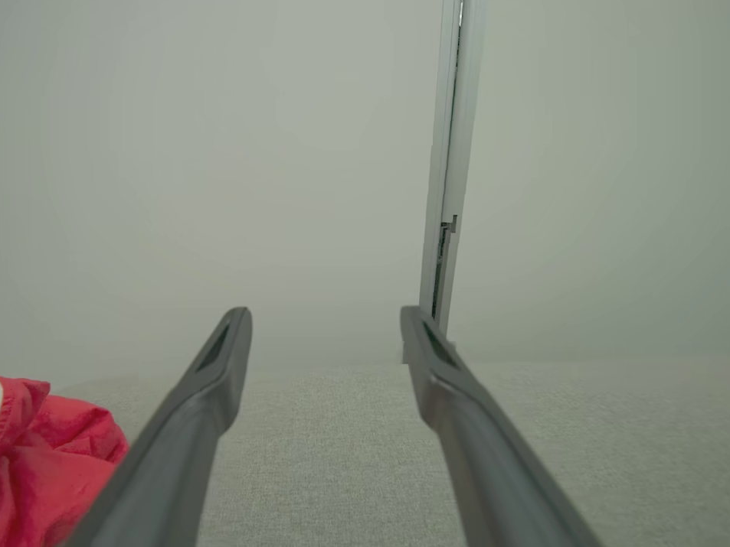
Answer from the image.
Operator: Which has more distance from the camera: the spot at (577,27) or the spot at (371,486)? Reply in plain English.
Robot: The spot at (577,27) is deeper.
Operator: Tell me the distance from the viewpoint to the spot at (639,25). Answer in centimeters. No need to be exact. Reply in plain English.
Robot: About 67cm from the camera.
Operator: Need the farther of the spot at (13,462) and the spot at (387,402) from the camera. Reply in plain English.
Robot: The spot at (387,402), it's more distant.
